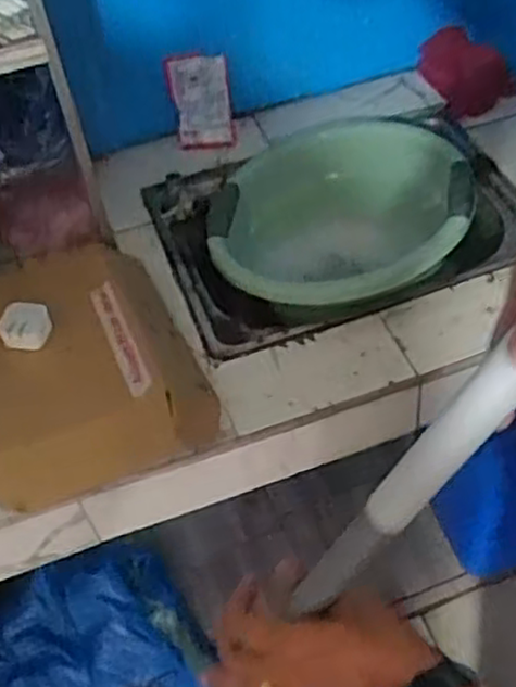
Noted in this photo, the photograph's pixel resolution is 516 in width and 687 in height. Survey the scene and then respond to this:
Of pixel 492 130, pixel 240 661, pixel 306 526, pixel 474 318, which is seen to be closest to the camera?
pixel 240 661

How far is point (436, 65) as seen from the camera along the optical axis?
128.0 centimetres

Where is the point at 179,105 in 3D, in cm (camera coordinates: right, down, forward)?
(-11.5, -35.1, 123.1)

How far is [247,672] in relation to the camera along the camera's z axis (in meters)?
0.535

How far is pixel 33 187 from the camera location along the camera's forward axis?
3.408 feet

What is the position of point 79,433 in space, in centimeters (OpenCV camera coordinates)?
(-17.6, 9.0, 79.7)

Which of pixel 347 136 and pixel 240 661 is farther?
pixel 347 136

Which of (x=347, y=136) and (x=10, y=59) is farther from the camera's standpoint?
(x=347, y=136)

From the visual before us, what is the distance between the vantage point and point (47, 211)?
1.069 metres

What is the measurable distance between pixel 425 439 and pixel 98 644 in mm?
915

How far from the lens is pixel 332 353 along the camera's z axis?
0.953 m

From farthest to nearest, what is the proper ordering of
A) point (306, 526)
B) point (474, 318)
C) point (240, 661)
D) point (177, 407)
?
point (306, 526)
point (474, 318)
point (177, 407)
point (240, 661)

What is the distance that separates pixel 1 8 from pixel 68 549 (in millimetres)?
563

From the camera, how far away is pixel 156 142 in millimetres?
1265

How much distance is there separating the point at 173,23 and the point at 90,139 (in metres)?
0.199

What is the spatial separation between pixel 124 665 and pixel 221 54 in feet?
3.072

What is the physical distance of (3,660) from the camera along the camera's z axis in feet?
3.887

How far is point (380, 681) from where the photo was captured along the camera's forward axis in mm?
486

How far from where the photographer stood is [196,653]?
1322 millimetres

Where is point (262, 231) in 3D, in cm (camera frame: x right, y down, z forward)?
(0.7, -15.5, 113.8)

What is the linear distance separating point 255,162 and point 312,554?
3.058ft

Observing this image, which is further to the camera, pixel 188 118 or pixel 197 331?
pixel 188 118

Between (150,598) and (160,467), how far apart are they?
515 millimetres
